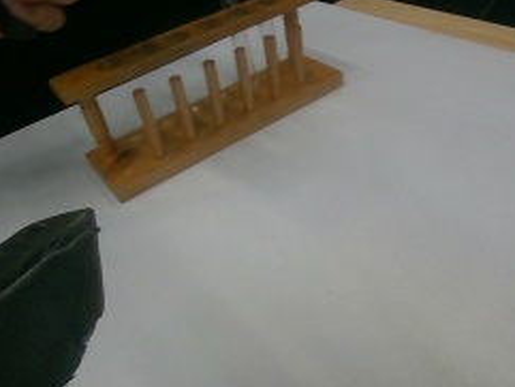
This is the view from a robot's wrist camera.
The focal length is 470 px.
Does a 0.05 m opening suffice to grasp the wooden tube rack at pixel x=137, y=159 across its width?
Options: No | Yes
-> No
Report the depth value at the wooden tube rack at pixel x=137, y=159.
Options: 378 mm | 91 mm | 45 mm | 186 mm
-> 378 mm
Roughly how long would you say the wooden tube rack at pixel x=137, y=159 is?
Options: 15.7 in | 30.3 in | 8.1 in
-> 8.1 in
